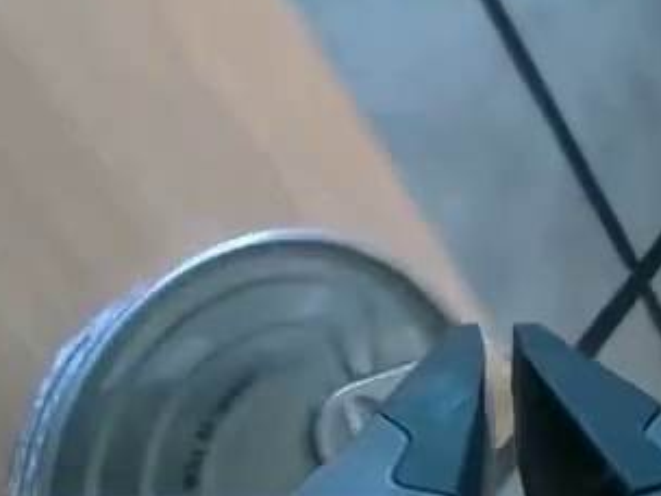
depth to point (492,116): 173.5 cm.
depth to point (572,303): 179.1 cm.
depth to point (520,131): 178.1 cm.
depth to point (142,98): 31.1 cm.
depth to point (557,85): 187.3 cm.
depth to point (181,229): 31.2 cm.
